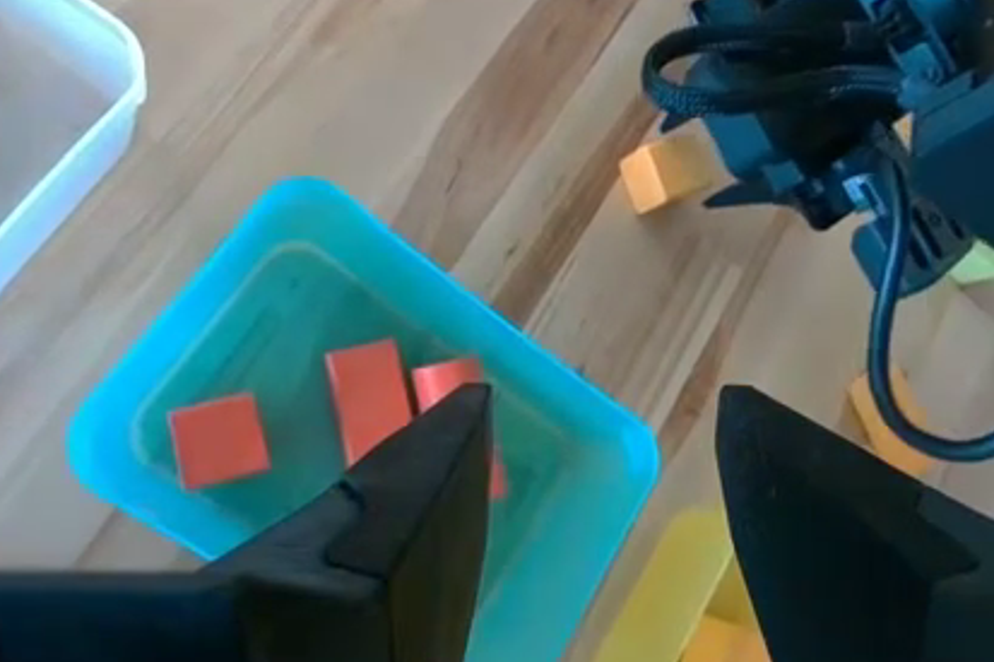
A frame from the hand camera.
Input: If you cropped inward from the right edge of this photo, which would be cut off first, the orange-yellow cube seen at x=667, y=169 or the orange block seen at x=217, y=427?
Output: the orange-yellow cube
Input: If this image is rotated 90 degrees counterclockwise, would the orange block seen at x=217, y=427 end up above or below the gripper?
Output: below
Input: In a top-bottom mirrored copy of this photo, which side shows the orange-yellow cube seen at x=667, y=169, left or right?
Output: right
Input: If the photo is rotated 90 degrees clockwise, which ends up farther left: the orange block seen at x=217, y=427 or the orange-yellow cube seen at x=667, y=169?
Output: the orange block
